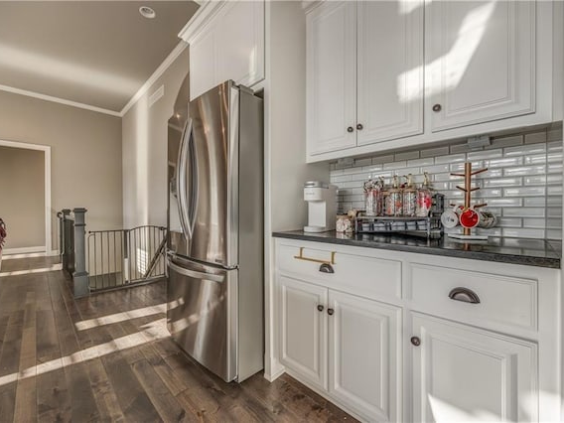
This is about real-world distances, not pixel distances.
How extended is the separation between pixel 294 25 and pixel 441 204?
4.88 ft

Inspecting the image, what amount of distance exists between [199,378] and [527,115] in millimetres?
2204

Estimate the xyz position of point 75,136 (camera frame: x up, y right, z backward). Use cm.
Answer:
(162, -445, -584)

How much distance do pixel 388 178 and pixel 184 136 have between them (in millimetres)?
1405

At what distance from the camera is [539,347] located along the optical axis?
85 centimetres

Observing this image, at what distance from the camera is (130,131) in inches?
229

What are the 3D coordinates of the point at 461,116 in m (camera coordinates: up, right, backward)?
(0.45, 0.85, -1.29)

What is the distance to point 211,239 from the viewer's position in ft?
5.50

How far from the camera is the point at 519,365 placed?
0.89 metres

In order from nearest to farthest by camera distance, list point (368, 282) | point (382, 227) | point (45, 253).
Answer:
1. point (368, 282)
2. point (382, 227)
3. point (45, 253)

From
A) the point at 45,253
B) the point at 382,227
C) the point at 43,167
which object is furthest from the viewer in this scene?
the point at 43,167

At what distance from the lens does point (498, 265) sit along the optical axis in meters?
0.91

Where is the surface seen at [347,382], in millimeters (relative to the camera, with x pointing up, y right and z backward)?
(-855, 325, -1354)

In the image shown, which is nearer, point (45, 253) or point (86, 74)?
point (86, 74)

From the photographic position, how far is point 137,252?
16.0 ft

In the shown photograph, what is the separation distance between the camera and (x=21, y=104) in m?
5.27

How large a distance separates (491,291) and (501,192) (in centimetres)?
74

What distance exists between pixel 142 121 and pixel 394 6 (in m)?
4.91

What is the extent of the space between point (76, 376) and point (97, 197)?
5.28 meters

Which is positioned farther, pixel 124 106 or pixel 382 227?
pixel 124 106

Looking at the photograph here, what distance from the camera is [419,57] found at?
1402 mm

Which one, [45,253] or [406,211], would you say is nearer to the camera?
[406,211]

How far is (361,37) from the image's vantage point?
1.62m
